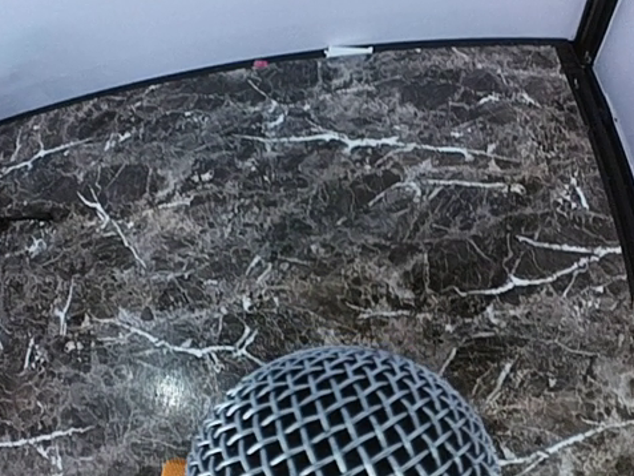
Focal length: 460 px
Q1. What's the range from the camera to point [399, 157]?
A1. 19.0 inches.

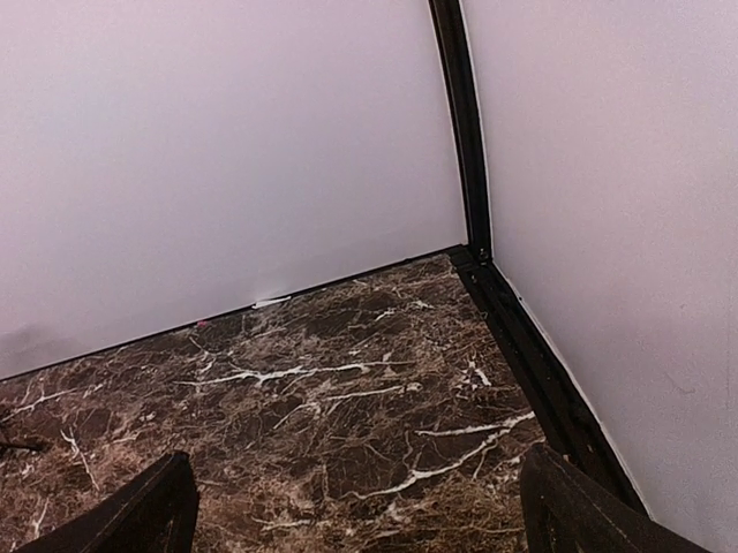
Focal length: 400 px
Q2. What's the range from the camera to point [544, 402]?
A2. 14.1 inches.

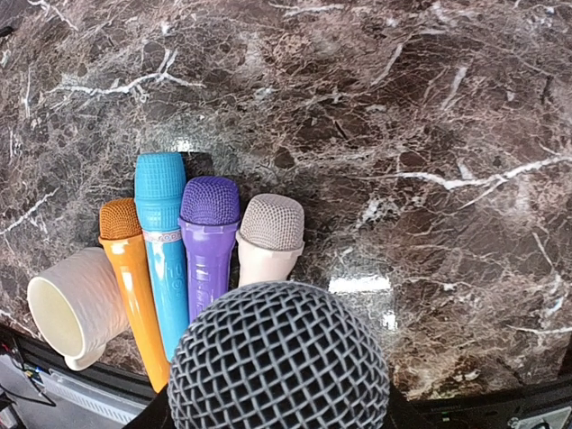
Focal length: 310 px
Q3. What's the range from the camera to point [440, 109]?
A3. 8.1 inches.

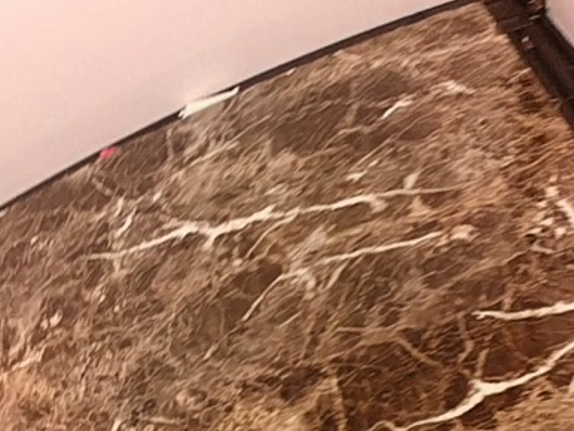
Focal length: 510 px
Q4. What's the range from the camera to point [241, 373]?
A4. 12.9 inches.

